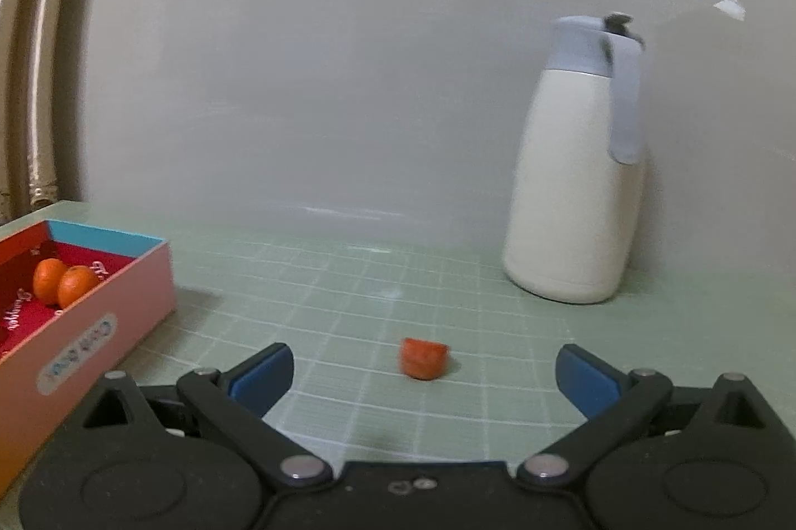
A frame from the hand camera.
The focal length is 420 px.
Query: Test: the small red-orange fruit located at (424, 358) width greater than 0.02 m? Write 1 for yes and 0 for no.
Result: 1
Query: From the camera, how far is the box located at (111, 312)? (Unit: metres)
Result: 0.201
